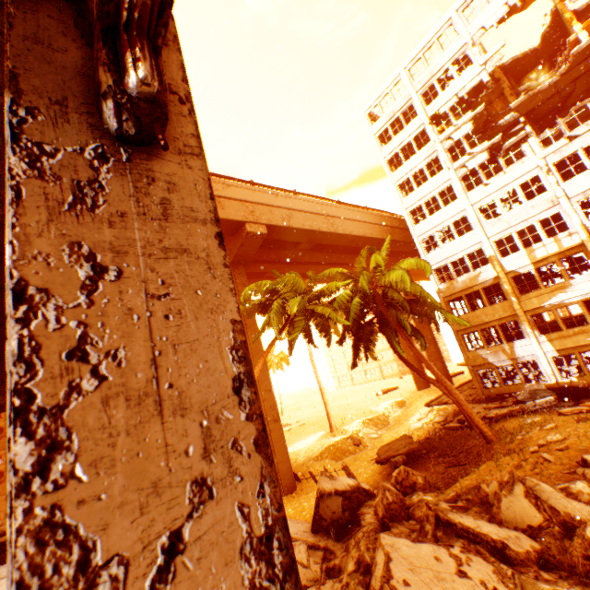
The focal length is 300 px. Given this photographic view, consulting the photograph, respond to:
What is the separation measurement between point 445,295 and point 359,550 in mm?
23618

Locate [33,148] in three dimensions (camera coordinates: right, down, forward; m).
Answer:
(-0.75, -0.42, 0.85)

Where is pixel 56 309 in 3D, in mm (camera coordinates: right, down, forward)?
(-597, 36, 739)

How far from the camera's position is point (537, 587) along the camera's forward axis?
4.18 m

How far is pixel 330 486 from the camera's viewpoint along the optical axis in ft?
24.7

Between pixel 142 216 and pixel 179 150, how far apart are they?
1.19 ft

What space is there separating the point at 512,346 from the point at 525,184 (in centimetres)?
1280

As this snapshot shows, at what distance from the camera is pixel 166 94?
3.32 ft

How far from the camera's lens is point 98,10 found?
921 millimetres

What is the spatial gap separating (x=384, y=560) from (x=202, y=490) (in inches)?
206

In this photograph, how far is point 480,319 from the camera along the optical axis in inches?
922

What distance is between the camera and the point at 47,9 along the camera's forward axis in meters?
1.04

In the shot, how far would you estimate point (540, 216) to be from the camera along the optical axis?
66.7 ft

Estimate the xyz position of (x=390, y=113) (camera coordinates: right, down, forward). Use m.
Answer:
(9.33, -17.71, 28.84)

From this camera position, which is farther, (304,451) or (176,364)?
(304,451)

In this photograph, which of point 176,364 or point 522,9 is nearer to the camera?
point 176,364

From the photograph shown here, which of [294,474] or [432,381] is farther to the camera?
[294,474]

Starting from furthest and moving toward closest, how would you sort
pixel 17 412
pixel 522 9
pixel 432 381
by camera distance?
1. pixel 522 9
2. pixel 432 381
3. pixel 17 412

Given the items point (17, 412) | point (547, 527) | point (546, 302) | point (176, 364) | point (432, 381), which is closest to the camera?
point (17, 412)

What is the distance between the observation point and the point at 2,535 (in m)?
3.35

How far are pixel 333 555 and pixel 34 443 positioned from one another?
26.3 ft

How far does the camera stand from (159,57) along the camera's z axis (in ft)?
3.46

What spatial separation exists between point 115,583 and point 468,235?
2798cm
